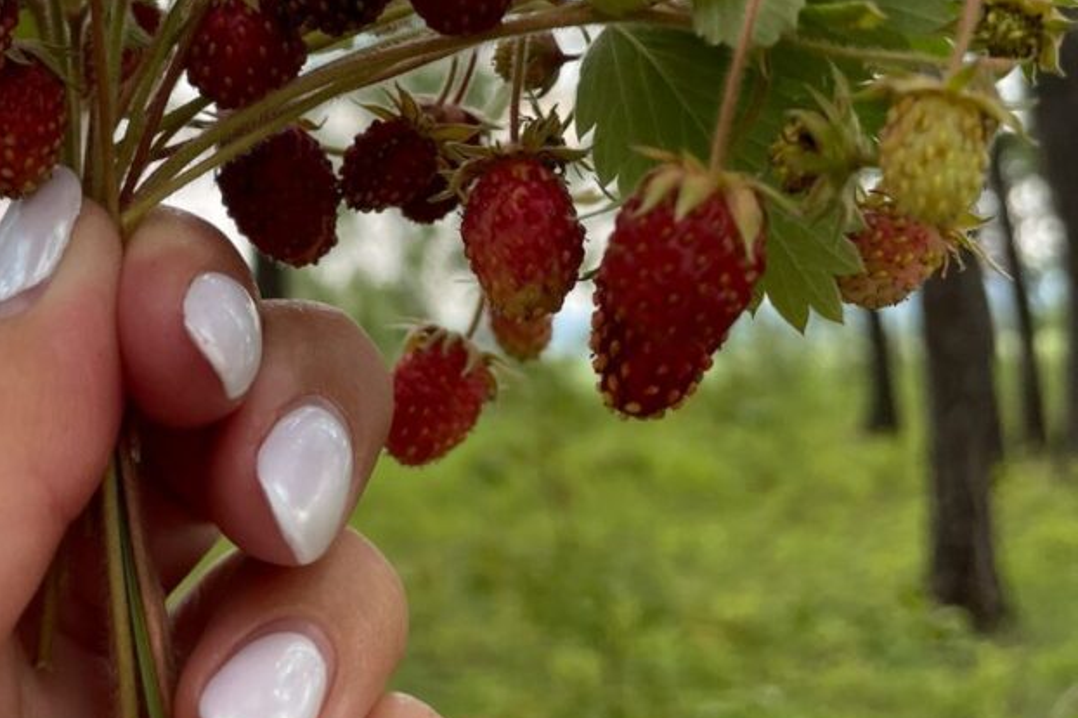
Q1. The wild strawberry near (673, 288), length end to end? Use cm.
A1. 2.0

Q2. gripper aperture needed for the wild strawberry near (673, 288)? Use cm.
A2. 1.2

